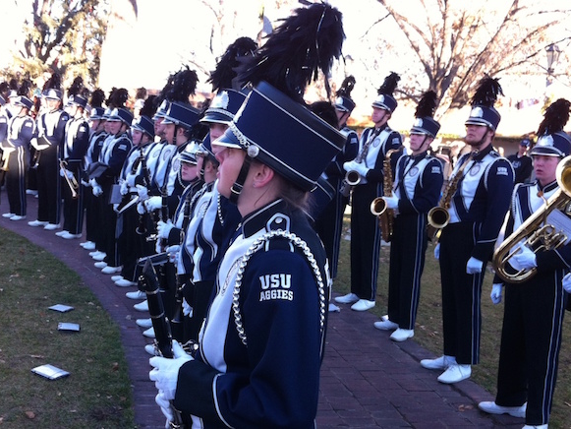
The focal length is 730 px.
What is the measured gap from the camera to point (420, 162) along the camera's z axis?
7653 millimetres

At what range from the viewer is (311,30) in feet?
8.77

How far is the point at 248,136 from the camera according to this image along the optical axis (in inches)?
94.5

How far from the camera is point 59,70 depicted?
24.4m

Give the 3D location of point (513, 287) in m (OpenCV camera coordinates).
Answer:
(1.74, 0.56, 5.55)

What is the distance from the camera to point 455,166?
22.9ft

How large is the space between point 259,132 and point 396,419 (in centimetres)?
380

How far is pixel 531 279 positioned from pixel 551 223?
0.46m

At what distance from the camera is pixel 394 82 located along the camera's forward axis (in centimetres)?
916

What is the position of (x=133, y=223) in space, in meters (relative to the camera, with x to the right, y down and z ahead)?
(-1.98, 0.12, 9.53)

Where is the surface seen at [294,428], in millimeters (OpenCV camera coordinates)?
(26, 618, 2113)

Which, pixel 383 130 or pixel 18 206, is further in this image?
pixel 18 206

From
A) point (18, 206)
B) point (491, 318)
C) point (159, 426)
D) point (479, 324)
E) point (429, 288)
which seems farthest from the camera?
point (18, 206)

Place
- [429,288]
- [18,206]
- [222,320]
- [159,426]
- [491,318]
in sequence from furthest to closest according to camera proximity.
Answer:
[18,206]
[429,288]
[491,318]
[159,426]
[222,320]

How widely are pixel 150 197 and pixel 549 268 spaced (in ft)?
15.6

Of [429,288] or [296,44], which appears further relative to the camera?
[429,288]

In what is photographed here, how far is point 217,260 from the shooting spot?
15.6 feet

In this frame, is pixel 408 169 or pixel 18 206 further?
pixel 18 206

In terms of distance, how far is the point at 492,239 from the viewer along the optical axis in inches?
246

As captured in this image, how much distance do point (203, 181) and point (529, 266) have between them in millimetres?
2593

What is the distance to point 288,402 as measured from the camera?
2.10 m

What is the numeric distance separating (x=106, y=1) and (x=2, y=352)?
2246 centimetres

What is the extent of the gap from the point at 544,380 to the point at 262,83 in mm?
3835
